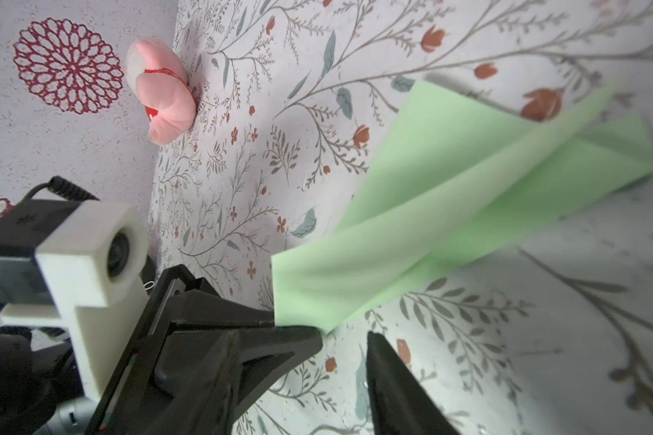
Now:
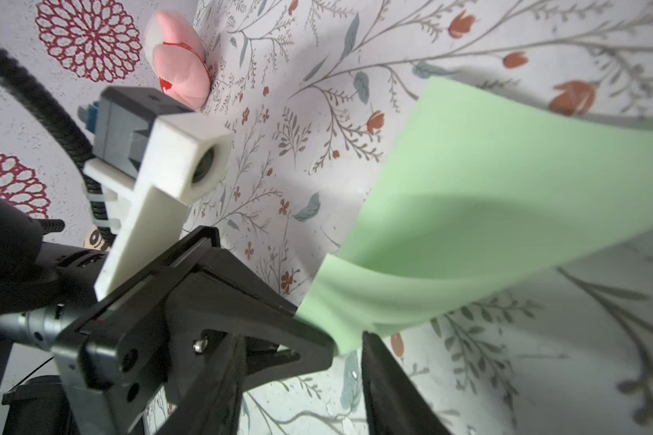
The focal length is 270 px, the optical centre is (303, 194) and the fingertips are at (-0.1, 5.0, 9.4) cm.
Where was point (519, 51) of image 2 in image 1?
[488, 62]
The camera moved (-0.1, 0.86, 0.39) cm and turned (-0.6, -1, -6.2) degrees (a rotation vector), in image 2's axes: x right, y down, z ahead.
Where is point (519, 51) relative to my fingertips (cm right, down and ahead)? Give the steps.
Match in image 1: (488, 62)
Lens distortion: small
With the camera's turn undone = (488, 62) rotated by (0.6, 1, 6.2) degrees = (510, 78)
Parallax in y = 78 - 51 = 27 px
Pixels from centre = 78 - 194 = -116 px
Depth = (focal length × move down - pixels from centre × move ahead) / parallax = (270 × 0.86 - (-116) × 0.39) / 27 = (232.2 - (-45.24)) / 27 = 277.44 / 27 = 10.3 cm
Right of the camera ≈ 8.3 cm
Down from the camera ≈ -5.1 cm
From the fingertips = (right, down, depth) - fingertips = (8.3, -5.1, 10.3) - (-0.1, 5.0, 9.4) = (8.4, -10.1, 0.9) cm
Between the fingers? no
